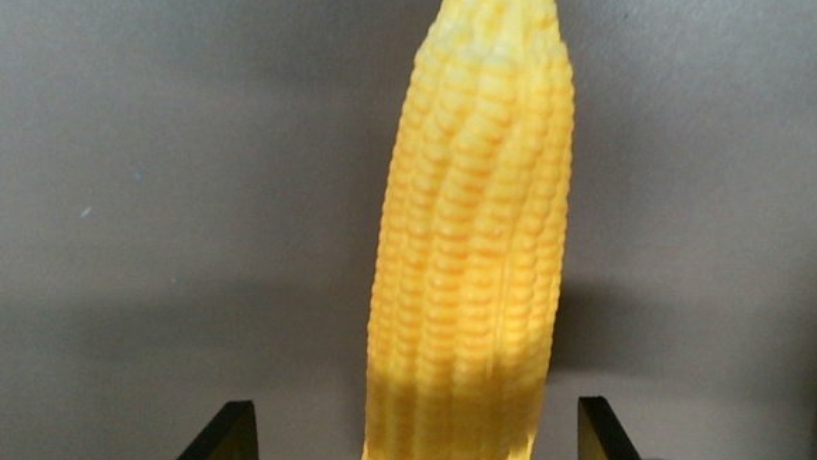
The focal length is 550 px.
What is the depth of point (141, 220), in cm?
16.9
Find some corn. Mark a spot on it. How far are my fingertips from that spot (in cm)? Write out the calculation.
Where the fingertips would meet: at (418, 407), depth: about 16.4 cm
Corn: at (474, 206), depth: about 11.6 cm
Forward = object depth - fingertip depth = 11.6 - 16.4 = -4.8 cm
Right of the fingertips: about 1.5 cm
Down from the fingertips: about -6.0 cm
Total distance = sqrt(forward^2 + right^2 + down^2) = sqrt((-4.8)^2 + 1.5^2 + (-6.0)^2) = 7.8 cm
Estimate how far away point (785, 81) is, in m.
0.137
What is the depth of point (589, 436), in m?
0.135
